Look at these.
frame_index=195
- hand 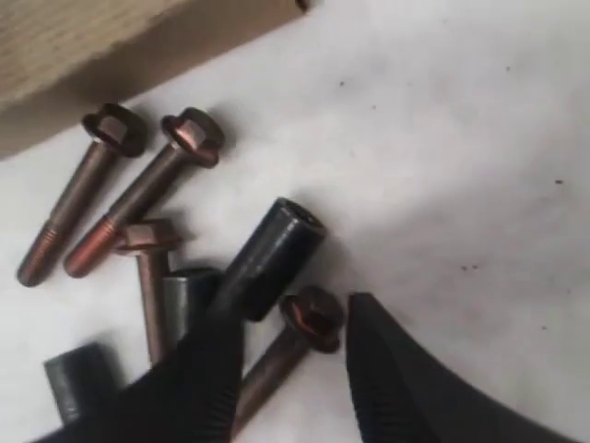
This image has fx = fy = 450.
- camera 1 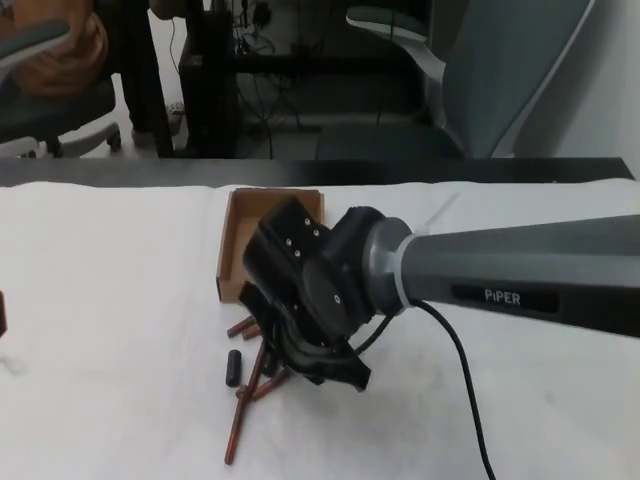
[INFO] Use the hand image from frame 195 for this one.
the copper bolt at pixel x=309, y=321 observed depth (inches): 5.0
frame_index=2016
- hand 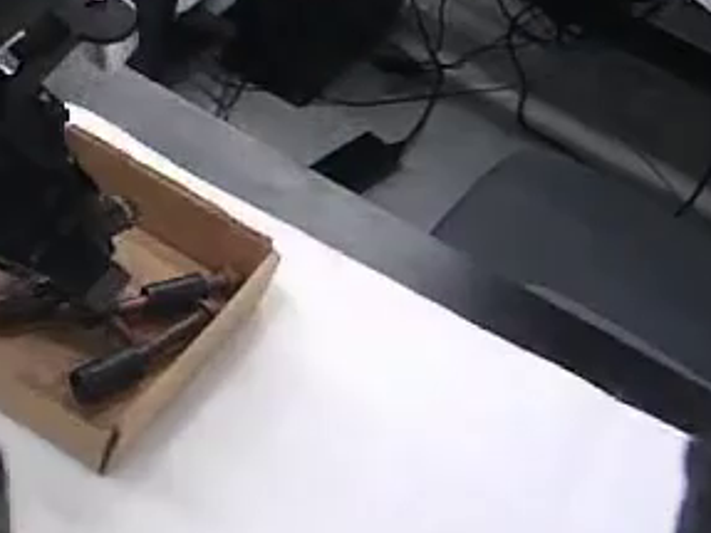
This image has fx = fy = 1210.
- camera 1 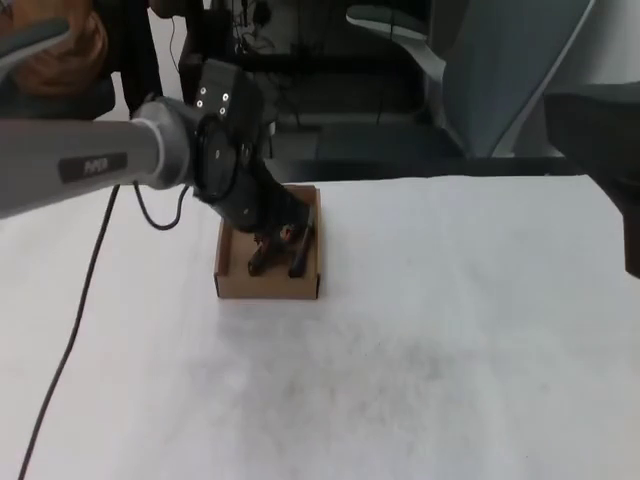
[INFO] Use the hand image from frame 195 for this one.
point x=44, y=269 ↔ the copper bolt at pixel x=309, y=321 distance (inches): 4.0
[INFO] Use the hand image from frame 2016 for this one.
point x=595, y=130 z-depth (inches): 84.2
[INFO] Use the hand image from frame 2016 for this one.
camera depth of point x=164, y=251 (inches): 27.2
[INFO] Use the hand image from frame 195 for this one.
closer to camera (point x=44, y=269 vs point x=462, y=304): point x=462, y=304
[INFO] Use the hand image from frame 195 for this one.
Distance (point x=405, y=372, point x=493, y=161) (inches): 2.7
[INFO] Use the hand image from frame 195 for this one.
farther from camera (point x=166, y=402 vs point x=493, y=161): point x=493, y=161
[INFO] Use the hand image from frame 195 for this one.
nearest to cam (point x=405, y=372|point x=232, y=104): point x=405, y=372
